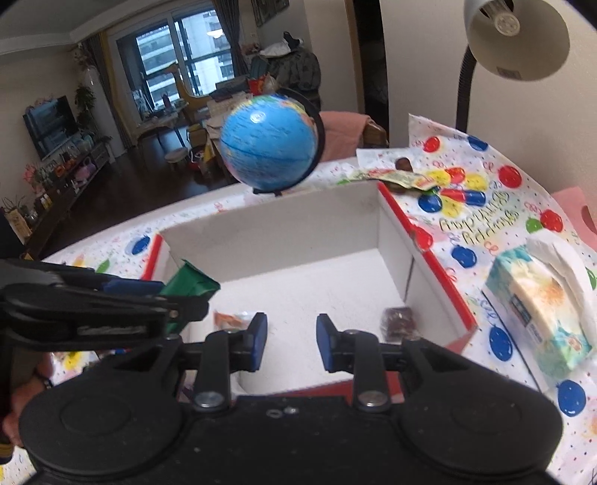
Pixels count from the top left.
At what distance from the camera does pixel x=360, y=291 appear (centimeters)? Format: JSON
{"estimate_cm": 33.1}
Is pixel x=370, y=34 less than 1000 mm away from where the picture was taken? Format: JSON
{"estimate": false}
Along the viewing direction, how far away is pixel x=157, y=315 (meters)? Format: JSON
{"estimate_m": 0.125}
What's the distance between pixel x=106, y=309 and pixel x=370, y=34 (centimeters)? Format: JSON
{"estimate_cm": 498.5}
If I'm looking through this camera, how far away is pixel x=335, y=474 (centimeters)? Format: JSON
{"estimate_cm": 3.6}
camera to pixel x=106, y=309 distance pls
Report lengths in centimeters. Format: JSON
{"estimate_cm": 10.3}
